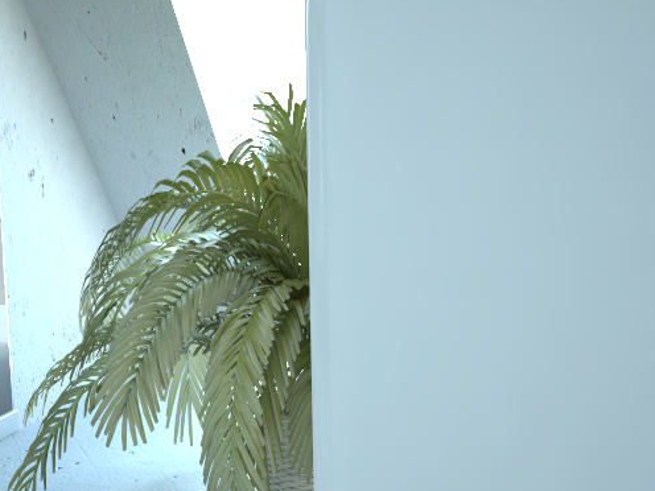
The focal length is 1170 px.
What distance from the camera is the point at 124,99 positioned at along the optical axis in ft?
10.8

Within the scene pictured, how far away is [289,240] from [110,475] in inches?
34.9

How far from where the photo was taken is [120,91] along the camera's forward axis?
327 centimetres

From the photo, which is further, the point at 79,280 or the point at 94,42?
the point at 79,280

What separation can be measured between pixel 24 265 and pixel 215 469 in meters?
1.44

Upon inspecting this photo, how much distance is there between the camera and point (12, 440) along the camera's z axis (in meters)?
3.03

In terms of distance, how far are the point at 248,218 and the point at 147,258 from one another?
0.66ft

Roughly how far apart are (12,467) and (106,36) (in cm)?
116

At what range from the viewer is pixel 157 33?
310 cm

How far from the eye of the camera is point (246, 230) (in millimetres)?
2184

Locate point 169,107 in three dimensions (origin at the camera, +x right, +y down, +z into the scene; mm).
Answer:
(-441, -385, 3274)

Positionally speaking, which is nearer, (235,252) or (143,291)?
(143,291)

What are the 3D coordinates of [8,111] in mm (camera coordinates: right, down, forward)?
(-833, -349, 3055)

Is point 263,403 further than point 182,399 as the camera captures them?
No

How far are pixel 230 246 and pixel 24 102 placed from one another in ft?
4.01

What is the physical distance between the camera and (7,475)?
2.74 m

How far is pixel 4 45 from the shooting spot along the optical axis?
303cm

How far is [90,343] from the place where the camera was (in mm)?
2095

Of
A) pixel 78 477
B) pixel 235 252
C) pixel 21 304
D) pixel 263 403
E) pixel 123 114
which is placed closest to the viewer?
pixel 263 403

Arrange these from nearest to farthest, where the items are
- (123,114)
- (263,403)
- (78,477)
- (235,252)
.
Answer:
1. (263,403)
2. (235,252)
3. (78,477)
4. (123,114)

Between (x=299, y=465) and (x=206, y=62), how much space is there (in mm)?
1544

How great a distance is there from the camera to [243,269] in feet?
7.09

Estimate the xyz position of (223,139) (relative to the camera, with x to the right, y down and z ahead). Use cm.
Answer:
(-30, -31, 337)
